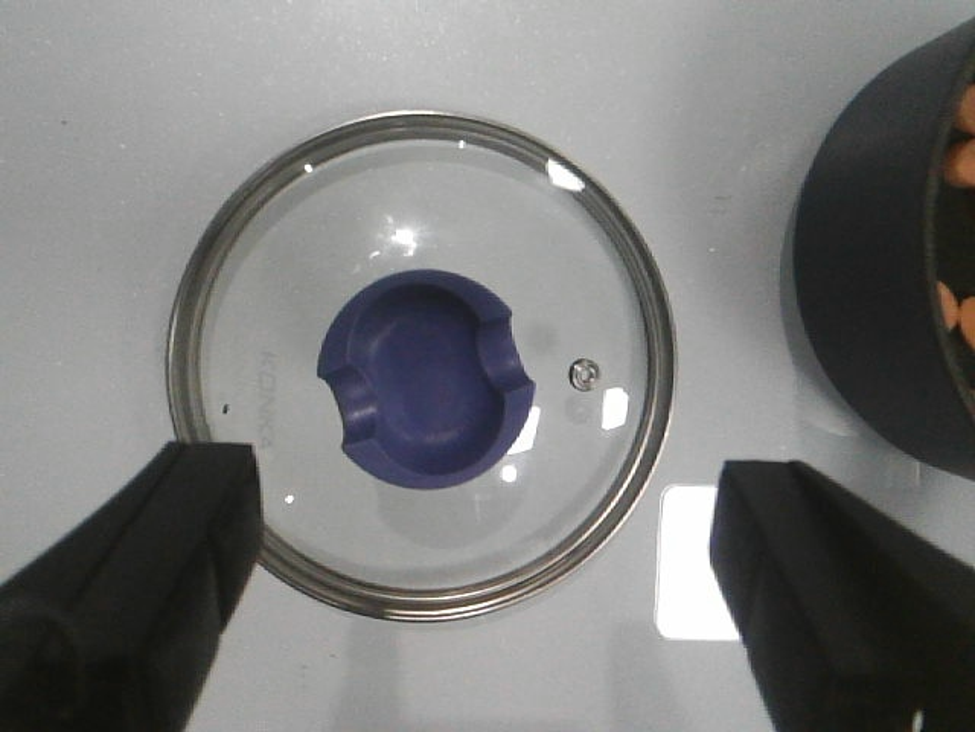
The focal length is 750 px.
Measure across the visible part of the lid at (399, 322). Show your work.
Real size ≈ 17.5 cm
Endpoints: (285, 152), (567, 573)
Size in pixels = √((567 - 285)² + (573 - 152)²) = 507 px
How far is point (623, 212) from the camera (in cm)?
25.8
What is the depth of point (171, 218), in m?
0.258
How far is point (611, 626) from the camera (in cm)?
27.2
